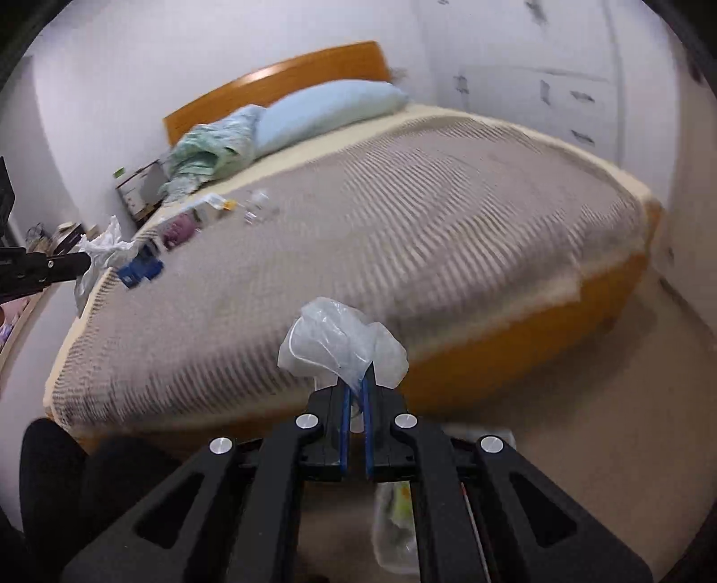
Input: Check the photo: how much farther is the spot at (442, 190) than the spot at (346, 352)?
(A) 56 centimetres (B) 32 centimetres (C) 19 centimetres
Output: B
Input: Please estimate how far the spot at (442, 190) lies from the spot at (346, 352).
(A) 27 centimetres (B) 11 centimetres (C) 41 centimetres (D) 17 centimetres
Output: C
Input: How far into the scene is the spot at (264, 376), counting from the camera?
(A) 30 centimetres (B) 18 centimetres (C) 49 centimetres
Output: A
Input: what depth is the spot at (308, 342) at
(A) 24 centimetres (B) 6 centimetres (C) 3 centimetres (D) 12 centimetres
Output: D
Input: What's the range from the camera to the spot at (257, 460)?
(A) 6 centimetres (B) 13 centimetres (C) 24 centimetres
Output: A
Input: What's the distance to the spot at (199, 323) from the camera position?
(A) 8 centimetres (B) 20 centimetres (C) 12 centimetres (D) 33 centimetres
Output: D
